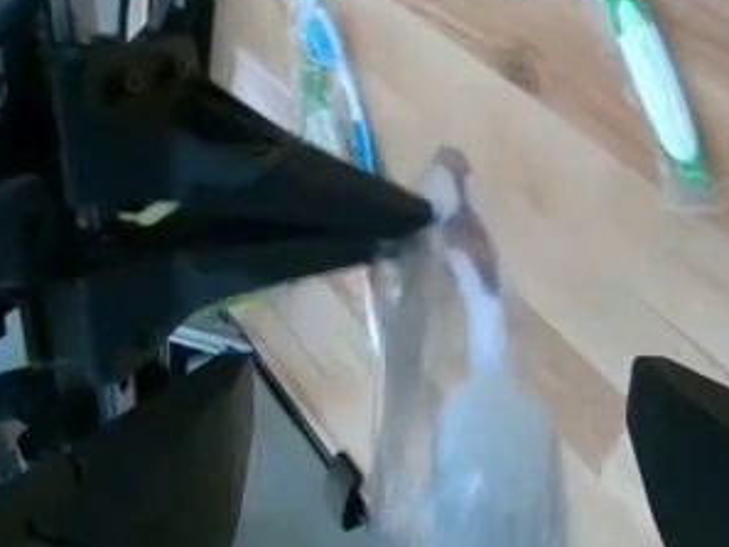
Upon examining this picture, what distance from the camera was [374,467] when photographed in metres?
0.528

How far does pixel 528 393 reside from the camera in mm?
386

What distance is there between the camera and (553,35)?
1.053ft

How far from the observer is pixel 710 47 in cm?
26.7

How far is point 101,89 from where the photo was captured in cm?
15.9

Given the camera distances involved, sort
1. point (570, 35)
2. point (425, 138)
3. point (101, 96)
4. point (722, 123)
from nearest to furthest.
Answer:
point (101, 96)
point (722, 123)
point (570, 35)
point (425, 138)

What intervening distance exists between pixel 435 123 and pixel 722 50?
157 millimetres

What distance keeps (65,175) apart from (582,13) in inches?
8.72

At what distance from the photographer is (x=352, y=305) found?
502 millimetres

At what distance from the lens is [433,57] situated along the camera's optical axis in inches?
15.17

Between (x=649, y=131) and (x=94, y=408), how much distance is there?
216 millimetres

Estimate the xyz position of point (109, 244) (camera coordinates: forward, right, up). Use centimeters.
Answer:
(17.9, -5.7, 0.7)

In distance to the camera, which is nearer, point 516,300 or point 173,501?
point 173,501

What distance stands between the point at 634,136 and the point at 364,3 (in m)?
0.181

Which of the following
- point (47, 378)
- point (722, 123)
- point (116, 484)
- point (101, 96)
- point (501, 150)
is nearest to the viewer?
point (116, 484)

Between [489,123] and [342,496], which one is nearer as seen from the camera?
[489,123]

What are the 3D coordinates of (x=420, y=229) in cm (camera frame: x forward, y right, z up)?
(17.5, 1.2, 1.0)

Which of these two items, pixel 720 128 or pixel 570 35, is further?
pixel 570 35

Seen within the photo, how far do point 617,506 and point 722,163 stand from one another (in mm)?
164

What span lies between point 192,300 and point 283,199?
1.25 inches

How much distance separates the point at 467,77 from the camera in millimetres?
369

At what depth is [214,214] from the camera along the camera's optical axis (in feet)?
0.609

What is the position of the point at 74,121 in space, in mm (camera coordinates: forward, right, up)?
(157, -57, 30)
